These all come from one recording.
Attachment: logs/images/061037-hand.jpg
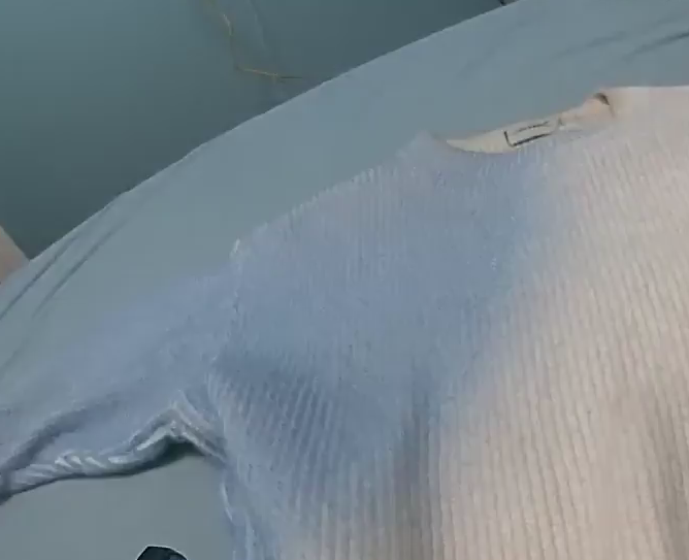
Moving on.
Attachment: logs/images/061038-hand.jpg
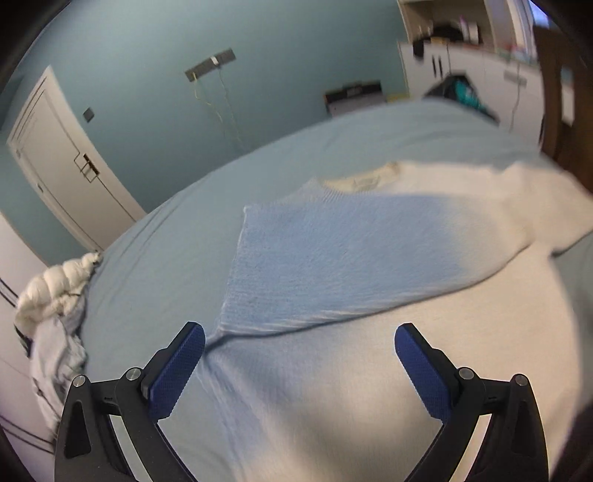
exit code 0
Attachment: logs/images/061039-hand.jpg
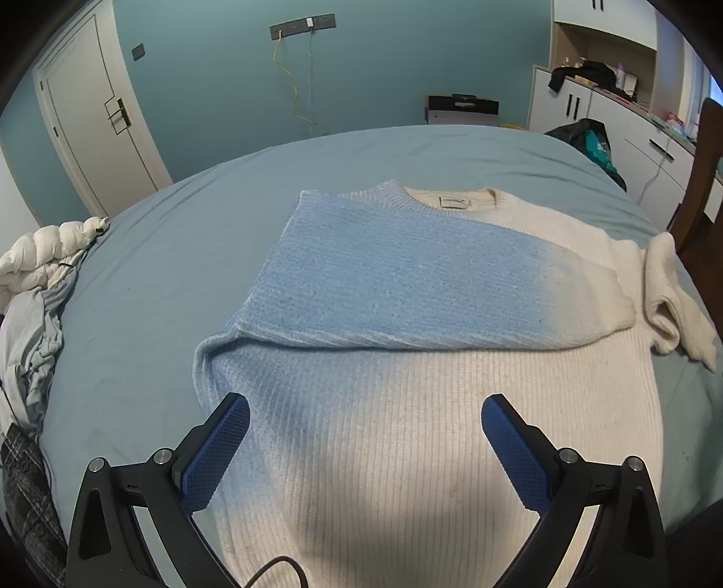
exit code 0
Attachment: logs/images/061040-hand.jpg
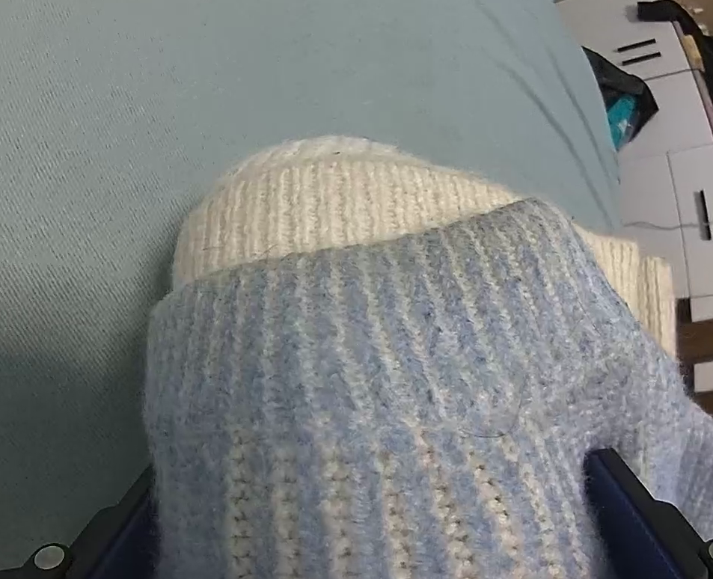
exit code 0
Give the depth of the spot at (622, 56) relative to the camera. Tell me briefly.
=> 1169 millimetres, roughly.
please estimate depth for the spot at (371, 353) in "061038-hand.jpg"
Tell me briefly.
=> Estimated at 234 millimetres.
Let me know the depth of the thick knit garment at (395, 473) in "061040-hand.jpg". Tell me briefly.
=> Roughly 78 millimetres.
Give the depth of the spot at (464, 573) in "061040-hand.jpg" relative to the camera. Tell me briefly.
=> Depth: 70 millimetres.
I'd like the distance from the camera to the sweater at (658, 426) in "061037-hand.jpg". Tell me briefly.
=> 287 millimetres, roughly.
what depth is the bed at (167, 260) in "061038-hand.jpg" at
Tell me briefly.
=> It's about 465 millimetres away.
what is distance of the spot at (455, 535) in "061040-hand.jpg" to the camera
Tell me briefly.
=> It's roughly 73 millimetres from the lens.
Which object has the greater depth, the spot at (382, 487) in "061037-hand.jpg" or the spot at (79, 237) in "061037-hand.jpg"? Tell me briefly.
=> Farther: the spot at (79, 237) in "061037-hand.jpg"
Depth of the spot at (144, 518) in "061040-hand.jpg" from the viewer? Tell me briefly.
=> Somewhere near 83 millimetres.
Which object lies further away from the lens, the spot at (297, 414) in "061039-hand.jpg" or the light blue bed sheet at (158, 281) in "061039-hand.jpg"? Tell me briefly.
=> The light blue bed sheet at (158, 281) in "061039-hand.jpg" is further away.
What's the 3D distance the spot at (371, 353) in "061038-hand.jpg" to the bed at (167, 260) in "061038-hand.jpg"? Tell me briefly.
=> Roughly 461 millimetres.
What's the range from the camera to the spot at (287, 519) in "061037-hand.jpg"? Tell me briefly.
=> I'd estimate 293 millimetres.
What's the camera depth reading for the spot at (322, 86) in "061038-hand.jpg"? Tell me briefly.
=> 1250 millimetres from the camera.
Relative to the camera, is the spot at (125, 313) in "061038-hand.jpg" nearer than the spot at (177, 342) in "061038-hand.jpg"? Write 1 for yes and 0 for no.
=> 0
